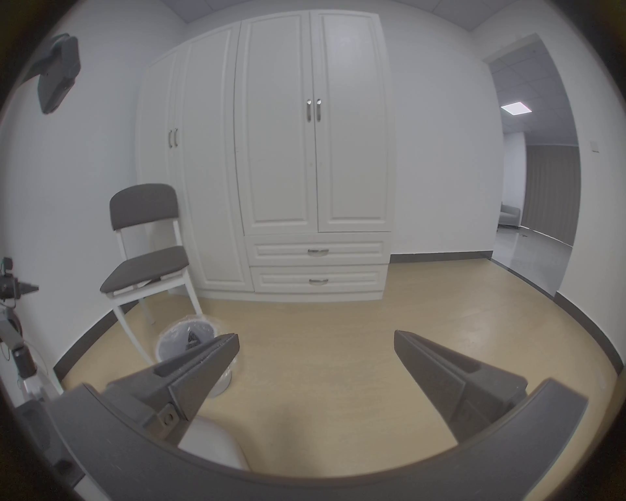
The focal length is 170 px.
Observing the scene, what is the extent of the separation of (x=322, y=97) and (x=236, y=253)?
3.038ft

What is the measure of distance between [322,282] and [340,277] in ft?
0.35

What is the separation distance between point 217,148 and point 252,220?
427mm

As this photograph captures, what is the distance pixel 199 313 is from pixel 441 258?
2.02 meters

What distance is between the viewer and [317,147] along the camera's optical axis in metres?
0.72

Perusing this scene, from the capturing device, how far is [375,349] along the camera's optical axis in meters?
0.67

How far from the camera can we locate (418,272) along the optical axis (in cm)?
131.4

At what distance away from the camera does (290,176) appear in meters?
0.77

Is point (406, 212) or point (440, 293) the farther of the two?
point (406, 212)

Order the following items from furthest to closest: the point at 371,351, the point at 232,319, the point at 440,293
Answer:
1. the point at 440,293
2. the point at 232,319
3. the point at 371,351

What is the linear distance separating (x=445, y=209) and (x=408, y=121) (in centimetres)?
84.3

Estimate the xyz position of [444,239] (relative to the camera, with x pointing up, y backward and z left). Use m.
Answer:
(0.109, -1.400, -1.298)

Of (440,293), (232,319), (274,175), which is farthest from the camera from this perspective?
(440,293)

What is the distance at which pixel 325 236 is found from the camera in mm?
860

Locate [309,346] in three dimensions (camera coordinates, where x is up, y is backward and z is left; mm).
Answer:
(-441, -713, 13)

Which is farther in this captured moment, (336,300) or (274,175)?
(336,300)

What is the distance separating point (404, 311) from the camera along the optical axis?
891 millimetres

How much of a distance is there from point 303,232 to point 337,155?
1.345 feet

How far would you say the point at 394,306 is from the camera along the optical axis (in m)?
0.94

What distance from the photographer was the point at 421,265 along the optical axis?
145.2cm

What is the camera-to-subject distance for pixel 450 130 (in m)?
1.04

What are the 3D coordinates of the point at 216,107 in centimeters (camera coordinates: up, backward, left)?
(73.5, -63.1, 49.7)

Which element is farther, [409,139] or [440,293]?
[409,139]
